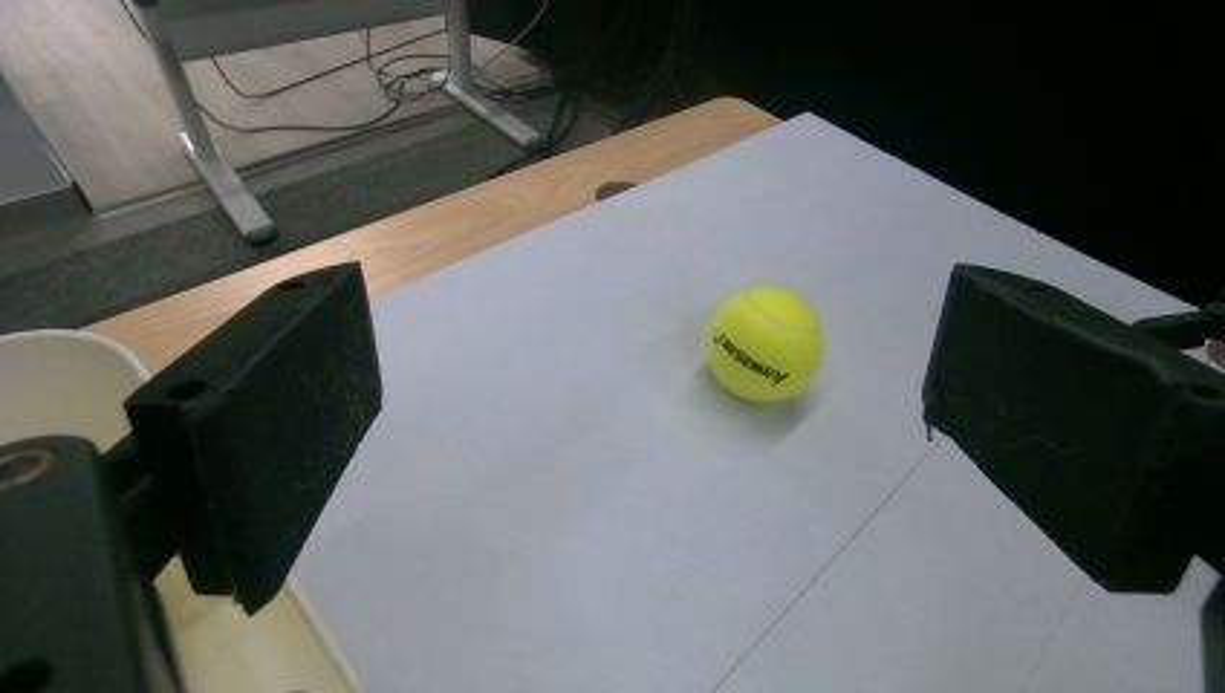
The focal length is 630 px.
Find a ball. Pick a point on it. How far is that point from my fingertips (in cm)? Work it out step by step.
Where the fingertips would meet: pixel (639, 319), depth ~ 10.8 cm
Ball: pixel (764, 342), depth ~ 33.6 cm
Ahead = object depth - fingertip depth = 33.6 - 10.8 = 22.8 cm
Right of the fingertips ~ 7.7 cm
Down from the fingertips ~ 0.2 cm
Straight-line distance = sqrt(ahead**2 + right**2 + down**2) = sqrt(22.8**2 + 7.7**2 + 0.2**2) = 24.1 cm
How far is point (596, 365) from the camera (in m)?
0.39
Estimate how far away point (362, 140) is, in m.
1.82
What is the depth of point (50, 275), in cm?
130.6
